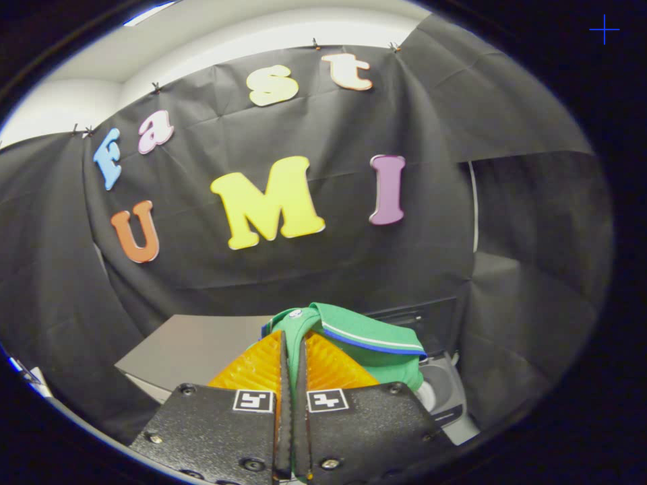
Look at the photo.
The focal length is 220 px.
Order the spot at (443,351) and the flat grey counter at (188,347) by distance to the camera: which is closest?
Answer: The flat grey counter at (188,347).
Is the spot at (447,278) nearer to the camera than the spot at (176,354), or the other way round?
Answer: The spot at (176,354) is nearer.
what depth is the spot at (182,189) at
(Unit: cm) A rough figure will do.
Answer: Roughly 69 cm.
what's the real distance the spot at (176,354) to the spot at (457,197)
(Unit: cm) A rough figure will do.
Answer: Roughly 102 cm.
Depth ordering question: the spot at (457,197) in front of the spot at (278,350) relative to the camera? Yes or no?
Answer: No
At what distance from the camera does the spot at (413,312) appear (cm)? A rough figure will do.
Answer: 43 cm or so.
